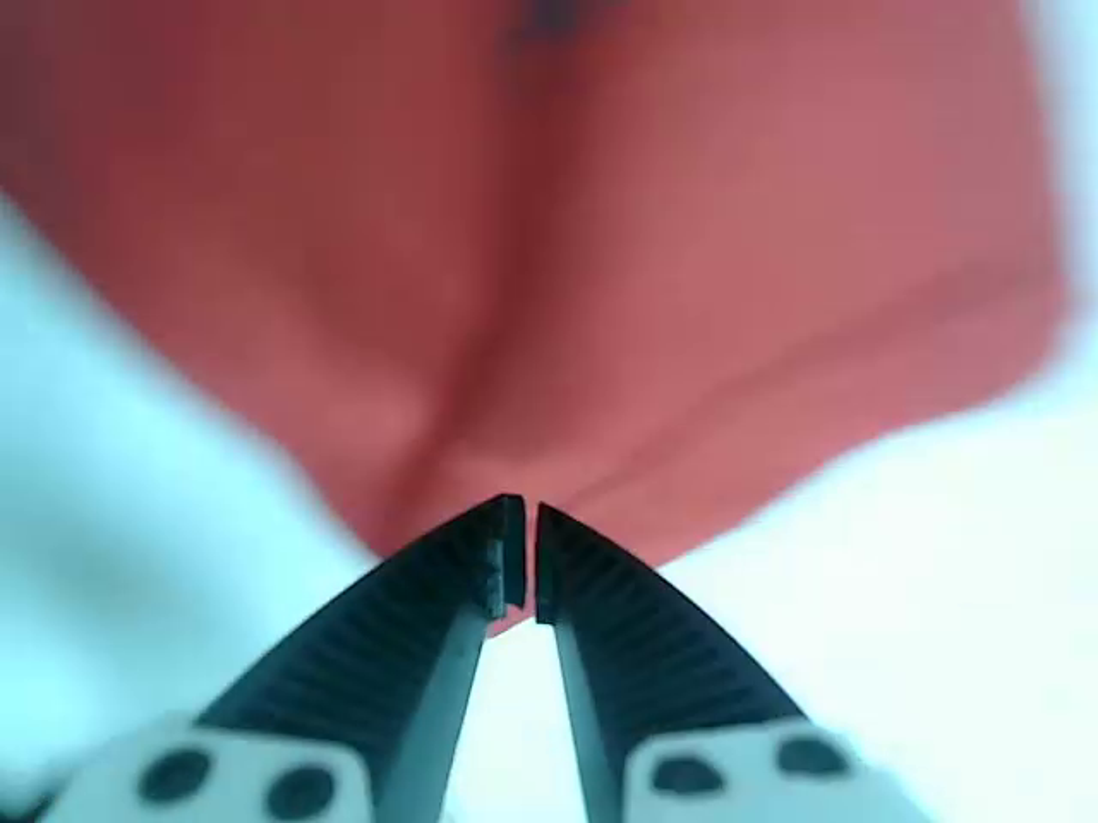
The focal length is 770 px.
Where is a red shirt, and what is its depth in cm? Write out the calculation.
Pixel: (567, 258)
Opposite edges: (90, 282), (1064, 282)
Size in pixels = 1064 - 90 = 974 px
Actual size ≈ 20.0 cm
Depth = focal length × actual size / size in pixels = 770 × 20.0 / 974 = 15.8 cm
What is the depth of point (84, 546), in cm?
18.7
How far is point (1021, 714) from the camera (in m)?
0.204
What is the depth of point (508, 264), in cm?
15.7
